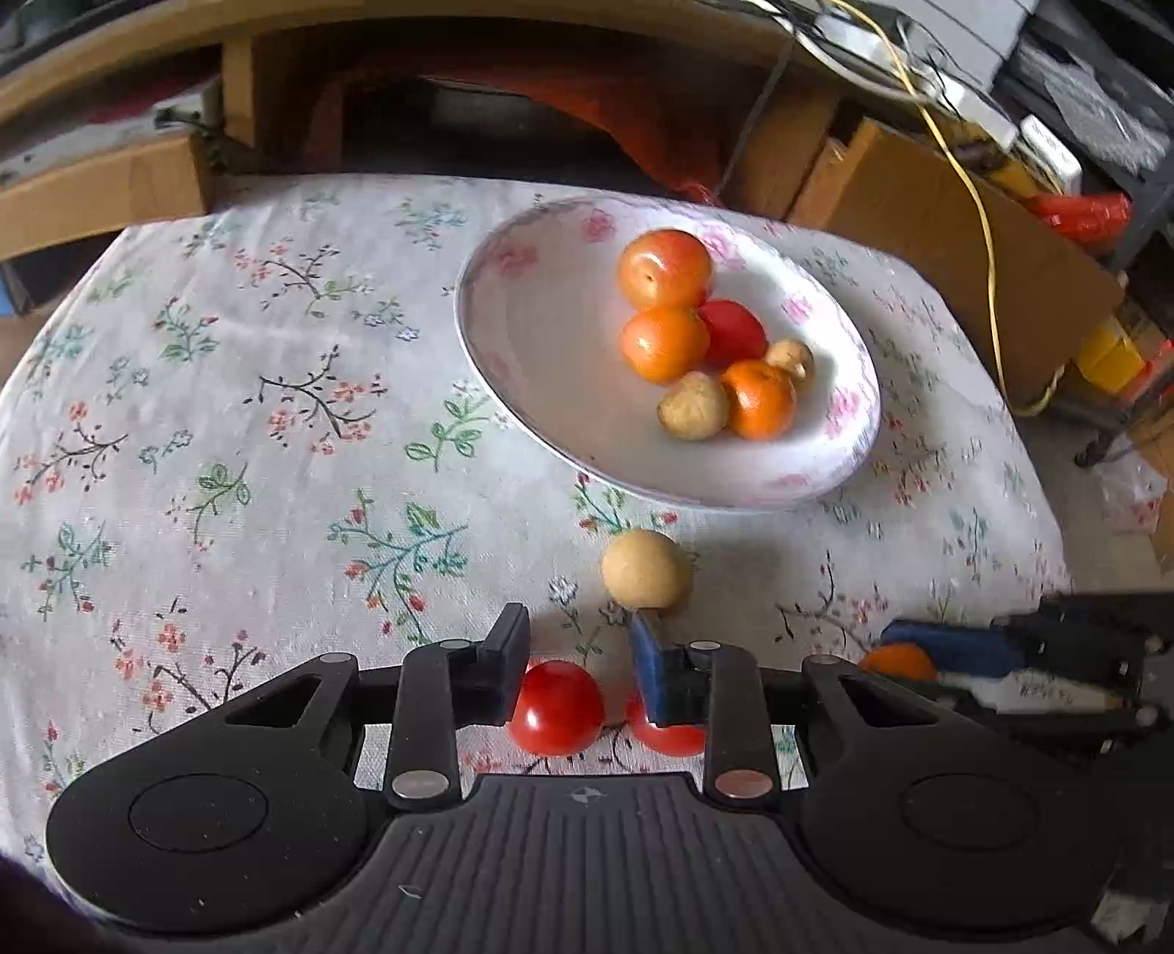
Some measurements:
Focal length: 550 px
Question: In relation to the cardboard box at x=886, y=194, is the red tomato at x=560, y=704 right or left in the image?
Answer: left

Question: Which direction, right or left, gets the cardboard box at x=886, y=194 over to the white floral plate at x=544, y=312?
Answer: left

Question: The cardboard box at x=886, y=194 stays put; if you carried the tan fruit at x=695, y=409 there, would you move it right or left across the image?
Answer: right

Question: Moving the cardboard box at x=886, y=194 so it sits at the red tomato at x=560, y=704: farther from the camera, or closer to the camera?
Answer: closer

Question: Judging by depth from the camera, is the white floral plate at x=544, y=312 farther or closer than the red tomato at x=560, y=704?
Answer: farther

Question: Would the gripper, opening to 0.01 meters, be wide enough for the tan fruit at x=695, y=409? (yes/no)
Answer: no

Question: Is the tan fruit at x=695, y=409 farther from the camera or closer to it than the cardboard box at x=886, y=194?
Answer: closer

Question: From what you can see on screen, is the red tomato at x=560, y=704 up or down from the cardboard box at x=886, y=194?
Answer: down

